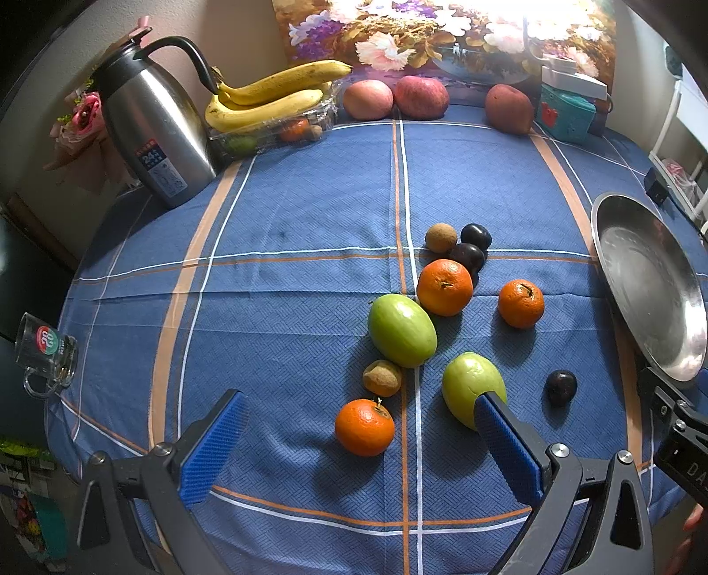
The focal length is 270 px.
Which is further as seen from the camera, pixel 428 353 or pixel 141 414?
pixel 141 414

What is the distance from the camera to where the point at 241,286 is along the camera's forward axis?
0.758 feet

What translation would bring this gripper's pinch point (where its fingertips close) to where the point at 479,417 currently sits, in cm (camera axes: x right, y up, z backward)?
(5.1, -1.0, 3.0)

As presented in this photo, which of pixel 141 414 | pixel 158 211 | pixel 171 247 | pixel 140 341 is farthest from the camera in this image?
pixel 158 211

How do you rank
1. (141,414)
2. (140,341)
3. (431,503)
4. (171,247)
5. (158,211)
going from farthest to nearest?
(158,211) → (171,247) → (140,341) → (141,414) → (431,503)

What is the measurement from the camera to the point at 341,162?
0.284 metres

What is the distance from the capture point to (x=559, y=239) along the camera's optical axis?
0.205 meters

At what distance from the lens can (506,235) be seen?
0.215 metres

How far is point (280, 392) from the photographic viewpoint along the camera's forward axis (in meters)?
0.188

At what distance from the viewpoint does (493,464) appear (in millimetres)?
146

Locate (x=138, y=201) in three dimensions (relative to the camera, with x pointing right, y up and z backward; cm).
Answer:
(-41.5, 20.8, -35.5)

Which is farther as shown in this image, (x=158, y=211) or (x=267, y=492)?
(x=158, y=211)

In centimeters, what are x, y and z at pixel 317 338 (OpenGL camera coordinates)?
(-3.0, -2.0, -20.1)

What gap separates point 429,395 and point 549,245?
180 millimetres

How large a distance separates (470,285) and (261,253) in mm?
186

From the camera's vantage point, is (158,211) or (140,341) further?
(158,211)

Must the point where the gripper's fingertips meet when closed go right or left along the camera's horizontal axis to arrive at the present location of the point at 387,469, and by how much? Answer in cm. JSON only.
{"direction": "right", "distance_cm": 2.0}

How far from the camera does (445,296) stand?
0.565 ft

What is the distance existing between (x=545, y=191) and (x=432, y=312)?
21.5cm

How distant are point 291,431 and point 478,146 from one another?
36.5cm

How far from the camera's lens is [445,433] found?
161mm

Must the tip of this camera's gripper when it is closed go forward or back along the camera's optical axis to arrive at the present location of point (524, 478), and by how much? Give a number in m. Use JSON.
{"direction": "back", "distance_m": 0.070}

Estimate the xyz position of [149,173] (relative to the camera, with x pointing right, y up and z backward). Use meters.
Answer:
(-0.279, 0.185, -0.248)

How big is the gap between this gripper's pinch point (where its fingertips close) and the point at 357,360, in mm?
60

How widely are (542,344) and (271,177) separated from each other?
0.335 m

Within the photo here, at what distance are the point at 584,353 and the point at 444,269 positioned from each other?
142 millimetres

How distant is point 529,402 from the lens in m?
0.159
